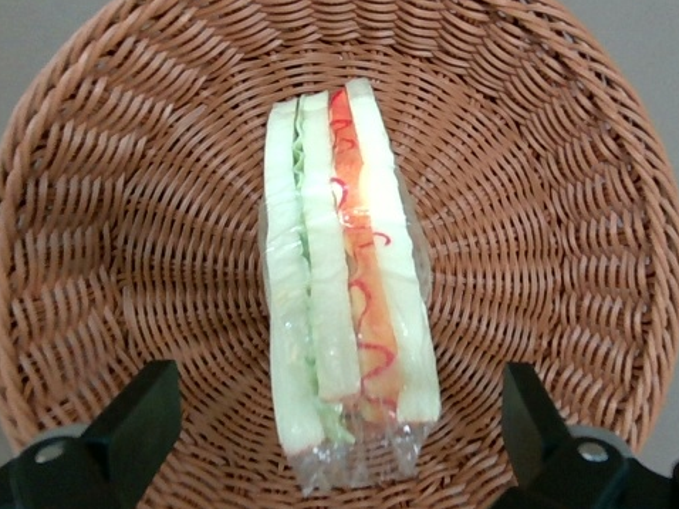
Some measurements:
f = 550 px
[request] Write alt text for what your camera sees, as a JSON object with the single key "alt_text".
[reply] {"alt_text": "A sandwich in clear plastic wrap lies in a round woven basket, with two black gripper jaws at the lower corners."}
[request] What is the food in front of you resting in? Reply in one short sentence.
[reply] It is resting in a round, brown woven basket.
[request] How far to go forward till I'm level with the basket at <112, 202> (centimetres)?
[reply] 10.0
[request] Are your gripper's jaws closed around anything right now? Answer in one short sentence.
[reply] No, the jaws are open with nothing held between them.
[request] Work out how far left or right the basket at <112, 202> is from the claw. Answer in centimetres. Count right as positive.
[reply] -11.5
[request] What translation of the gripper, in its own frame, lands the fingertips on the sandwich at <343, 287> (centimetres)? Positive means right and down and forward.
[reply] [-0.1, -2.1, 1.6]
